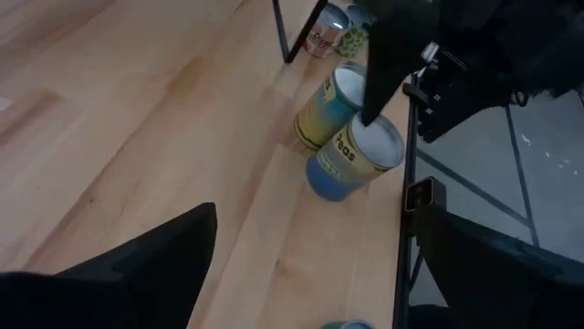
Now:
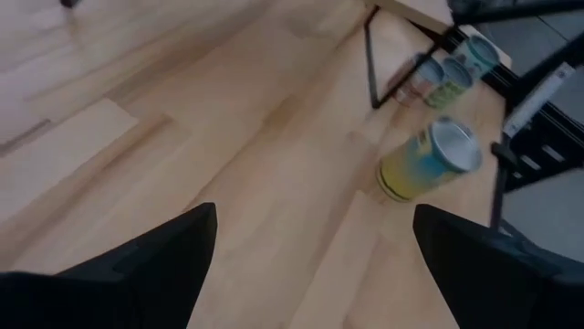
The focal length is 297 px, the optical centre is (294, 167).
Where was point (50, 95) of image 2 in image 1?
out of view
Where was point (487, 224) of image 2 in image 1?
[403, 158]
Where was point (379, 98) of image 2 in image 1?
[289, 51]
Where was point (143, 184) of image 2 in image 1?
[33, 169]
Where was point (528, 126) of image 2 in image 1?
[434, 66]
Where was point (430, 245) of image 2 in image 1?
on the gripper
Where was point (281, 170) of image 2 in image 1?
[194, 134]
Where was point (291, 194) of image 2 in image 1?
[208, 156]
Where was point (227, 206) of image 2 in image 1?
[138, 178]
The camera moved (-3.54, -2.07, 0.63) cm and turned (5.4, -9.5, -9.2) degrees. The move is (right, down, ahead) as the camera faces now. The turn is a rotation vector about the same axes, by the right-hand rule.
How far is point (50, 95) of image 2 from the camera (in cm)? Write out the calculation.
Match in image 1: out of view, so can't triangulate
Estimated depth ~ 27.2 cm
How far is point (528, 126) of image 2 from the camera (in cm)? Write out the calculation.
Match in image 1: (434, 66)
Lens distortion: small
Without the rotation = (434, 66) rotated by (-5.4, 9.5, 9.2) degrees = (509, 117)
Parallax in x = 509 - 528 = -19 px
Pixels from centre = 509 - 294 = 215 px
Depth = (focal length * move right - pixels from centre * move ahead) / parallax = (297 * (-3.54) - 215 * 0.63) / (-19) = (-1051.38 - 135.45) / (-19) = -1186.83 / (-19) = 62.5 cm
